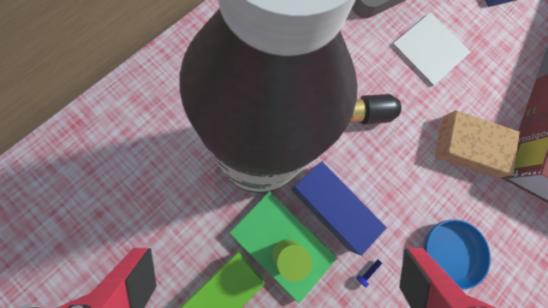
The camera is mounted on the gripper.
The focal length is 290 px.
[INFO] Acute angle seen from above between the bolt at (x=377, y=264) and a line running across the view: 44°
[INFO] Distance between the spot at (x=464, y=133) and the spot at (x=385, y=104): 70 mm
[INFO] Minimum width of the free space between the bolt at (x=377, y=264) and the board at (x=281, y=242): 21 mm
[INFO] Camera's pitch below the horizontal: 78°
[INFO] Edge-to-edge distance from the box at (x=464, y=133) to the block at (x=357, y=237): 81 mm
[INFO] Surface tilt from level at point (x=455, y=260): 0°
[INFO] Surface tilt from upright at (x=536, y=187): 1°
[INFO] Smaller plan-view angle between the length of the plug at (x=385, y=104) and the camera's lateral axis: 6°
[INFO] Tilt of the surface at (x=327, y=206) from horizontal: 0°
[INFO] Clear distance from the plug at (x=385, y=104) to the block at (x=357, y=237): 46 mm
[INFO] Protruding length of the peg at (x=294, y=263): 37 mm
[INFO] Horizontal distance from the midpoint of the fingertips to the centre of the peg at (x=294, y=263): 19 mm
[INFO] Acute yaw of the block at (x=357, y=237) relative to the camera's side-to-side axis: 46°
